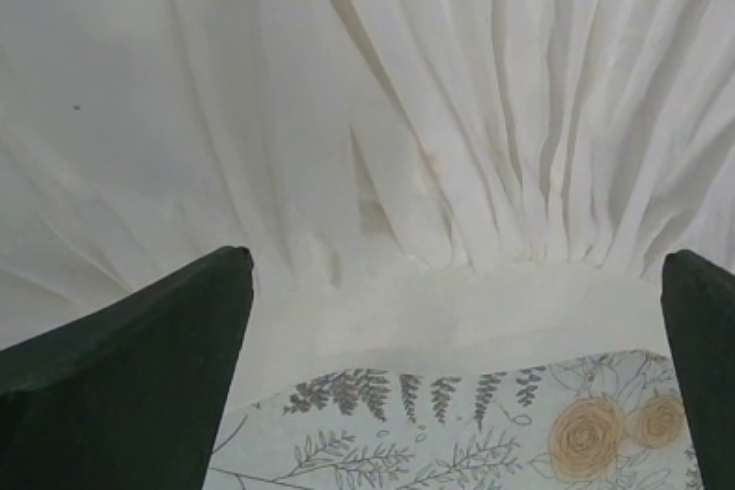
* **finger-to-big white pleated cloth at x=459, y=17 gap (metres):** 0.112
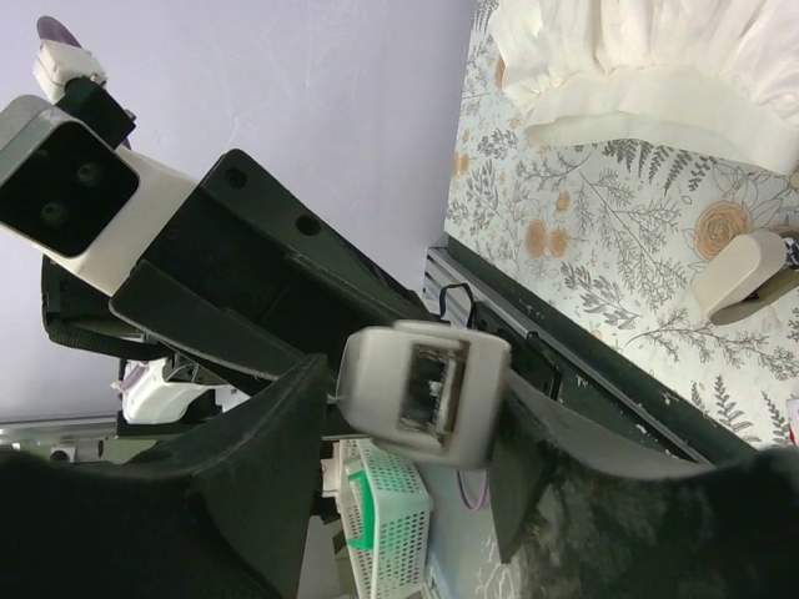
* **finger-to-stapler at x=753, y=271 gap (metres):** 0.207
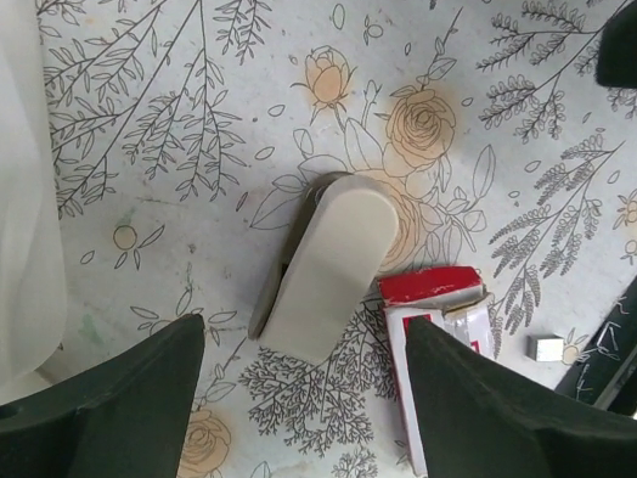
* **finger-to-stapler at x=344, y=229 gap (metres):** 0.037
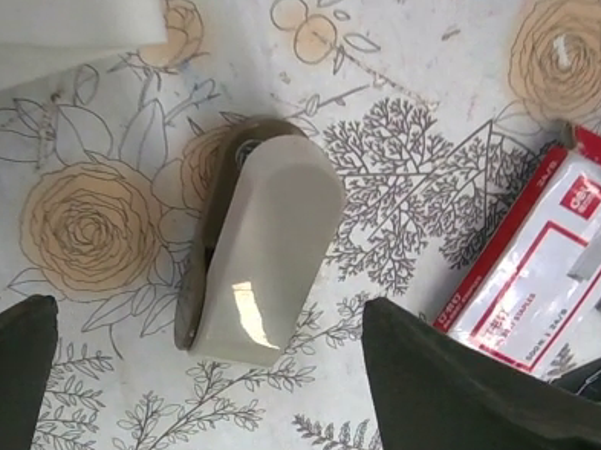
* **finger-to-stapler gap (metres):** 0.035
